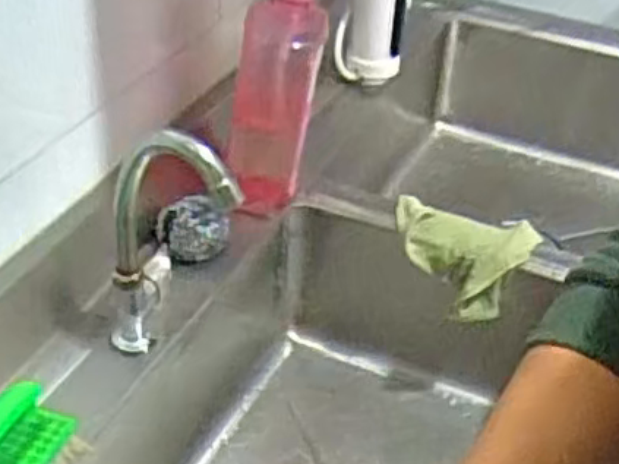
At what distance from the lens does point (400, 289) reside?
3.097 ft

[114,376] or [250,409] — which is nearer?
[114,376]

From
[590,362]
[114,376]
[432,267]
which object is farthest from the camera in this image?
[432,267]

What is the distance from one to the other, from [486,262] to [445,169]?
526 millimetres

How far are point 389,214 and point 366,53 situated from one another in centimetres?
32.5

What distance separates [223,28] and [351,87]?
0.568 feet

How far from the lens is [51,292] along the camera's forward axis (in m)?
0.714

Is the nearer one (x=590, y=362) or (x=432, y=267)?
(x=590, y=362)

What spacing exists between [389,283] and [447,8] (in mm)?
537

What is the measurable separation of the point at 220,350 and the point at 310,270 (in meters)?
0.129

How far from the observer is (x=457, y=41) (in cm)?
140.1

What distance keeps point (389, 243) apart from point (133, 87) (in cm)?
46.4

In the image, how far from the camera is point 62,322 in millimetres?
716

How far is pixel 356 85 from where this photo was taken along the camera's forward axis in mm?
1144

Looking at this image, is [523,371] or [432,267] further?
[432,267]

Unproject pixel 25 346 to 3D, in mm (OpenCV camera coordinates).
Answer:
(-225, 91, 700)

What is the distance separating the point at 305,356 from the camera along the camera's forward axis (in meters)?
0.967

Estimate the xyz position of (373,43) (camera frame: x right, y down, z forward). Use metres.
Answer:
(0.081, -0.232, 1.147)

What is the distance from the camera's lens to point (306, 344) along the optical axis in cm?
96.9

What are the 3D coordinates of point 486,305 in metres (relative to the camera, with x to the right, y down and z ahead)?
(0.171, 0.071, 0.858)

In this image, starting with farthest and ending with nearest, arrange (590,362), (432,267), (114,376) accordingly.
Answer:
(432,267), (114,376), (590,362)

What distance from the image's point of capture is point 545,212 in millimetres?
1341

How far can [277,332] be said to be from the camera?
964mm
